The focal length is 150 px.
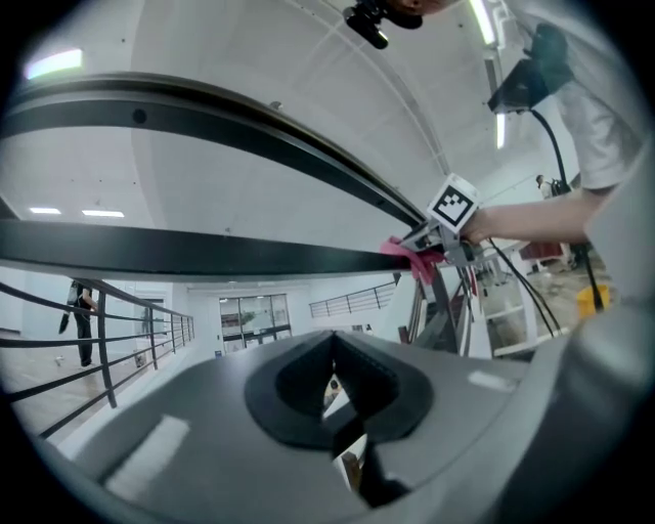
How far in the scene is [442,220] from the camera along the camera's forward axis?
219 mm

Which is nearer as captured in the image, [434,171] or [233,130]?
[233,130]

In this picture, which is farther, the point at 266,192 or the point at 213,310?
the point at 213,310

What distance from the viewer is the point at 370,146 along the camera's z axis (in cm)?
254.5

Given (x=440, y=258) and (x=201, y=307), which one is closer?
(x=440, y=258)

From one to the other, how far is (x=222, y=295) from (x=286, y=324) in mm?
3292

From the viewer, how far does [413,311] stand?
3.191m

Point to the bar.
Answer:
(155, 251)

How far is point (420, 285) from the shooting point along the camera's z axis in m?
3.999

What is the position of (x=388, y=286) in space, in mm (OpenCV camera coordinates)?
(2129, 1120, 5087)

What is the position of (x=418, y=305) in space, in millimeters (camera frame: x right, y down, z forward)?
(2285, 1301, 3443)

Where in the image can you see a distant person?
(83, 318)

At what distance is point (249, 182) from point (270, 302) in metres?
6.024

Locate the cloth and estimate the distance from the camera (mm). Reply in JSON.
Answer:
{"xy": [426, 270], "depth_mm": 302}

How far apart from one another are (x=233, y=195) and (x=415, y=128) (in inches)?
146.47

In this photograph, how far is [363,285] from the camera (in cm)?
583.1

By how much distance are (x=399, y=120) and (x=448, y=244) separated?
3162mm

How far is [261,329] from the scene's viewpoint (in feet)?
20.498

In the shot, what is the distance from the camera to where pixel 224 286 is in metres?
5.730

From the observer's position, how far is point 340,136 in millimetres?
2260
